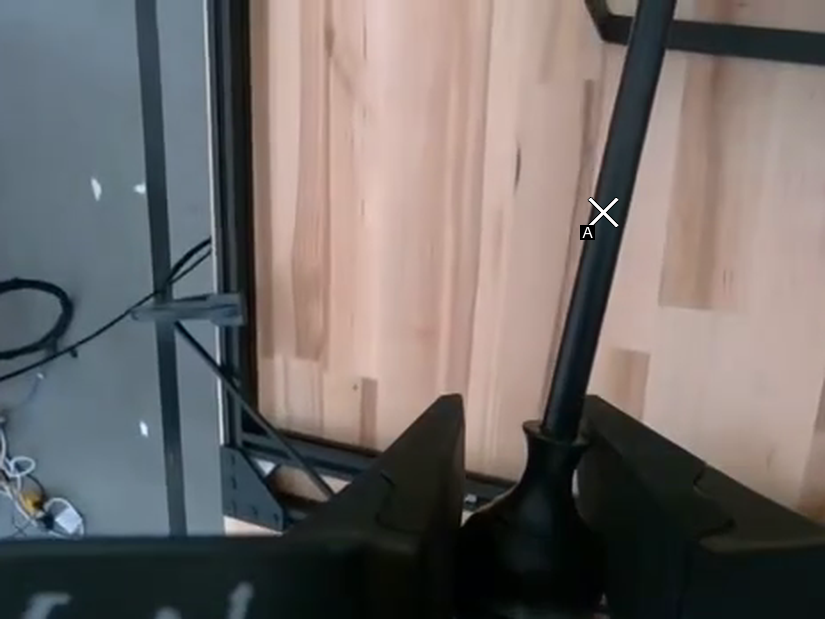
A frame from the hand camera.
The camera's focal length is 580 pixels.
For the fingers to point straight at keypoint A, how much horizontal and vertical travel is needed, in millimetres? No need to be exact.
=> right by 10, up by 42
